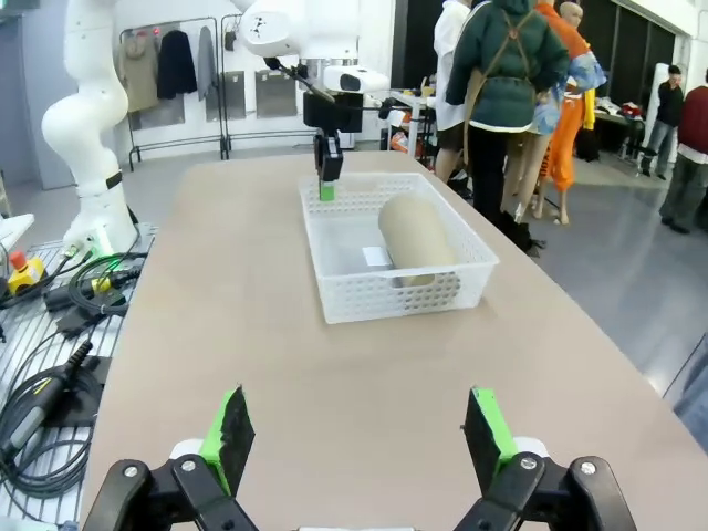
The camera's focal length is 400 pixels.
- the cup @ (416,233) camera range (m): 0.5
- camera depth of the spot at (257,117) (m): 3.7
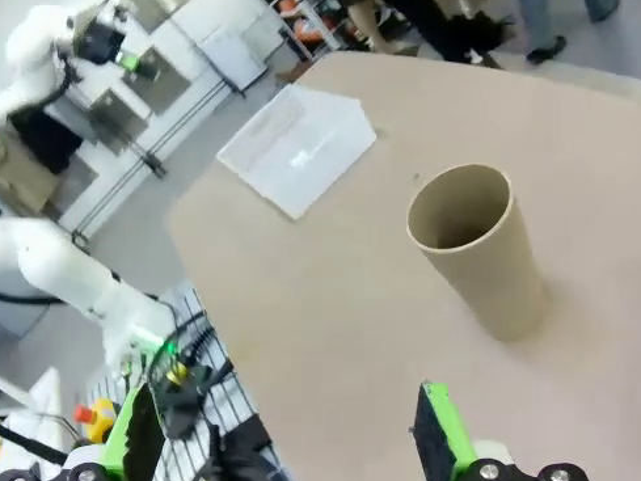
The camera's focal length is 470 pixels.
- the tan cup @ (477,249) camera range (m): 0.3
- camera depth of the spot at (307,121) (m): 0.9
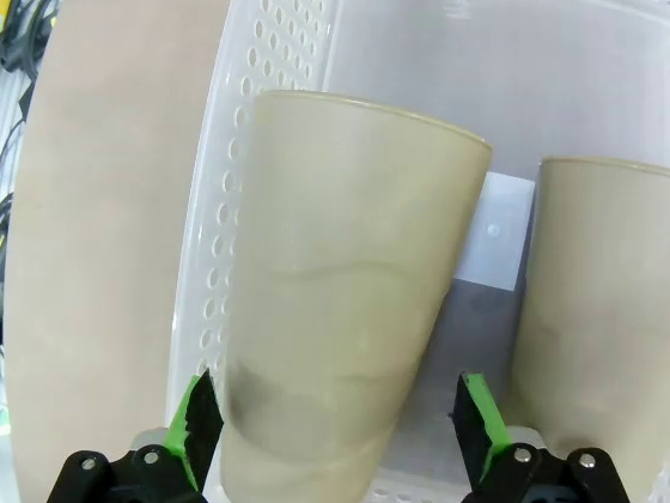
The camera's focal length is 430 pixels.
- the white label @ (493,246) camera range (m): 0.2
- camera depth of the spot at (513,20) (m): 0.2
